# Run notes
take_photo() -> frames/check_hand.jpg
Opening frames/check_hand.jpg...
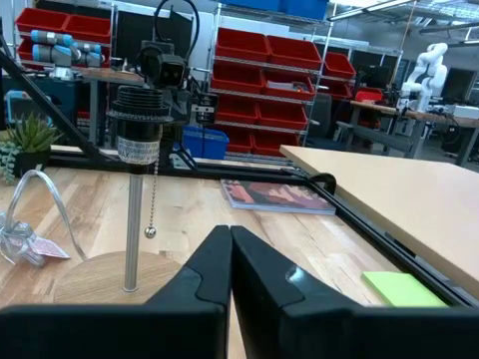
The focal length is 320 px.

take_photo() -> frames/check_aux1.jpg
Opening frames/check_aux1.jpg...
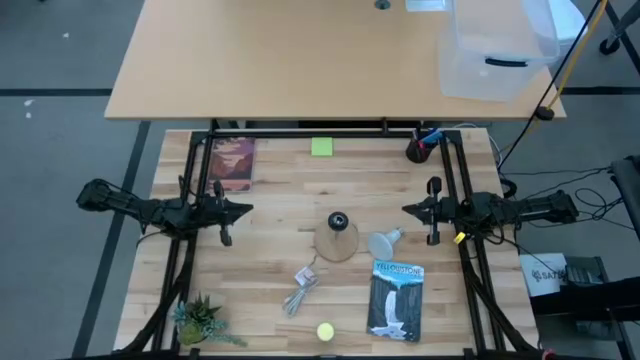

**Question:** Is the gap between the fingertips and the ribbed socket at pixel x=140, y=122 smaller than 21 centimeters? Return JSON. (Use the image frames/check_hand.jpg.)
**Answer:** {"answer": true}

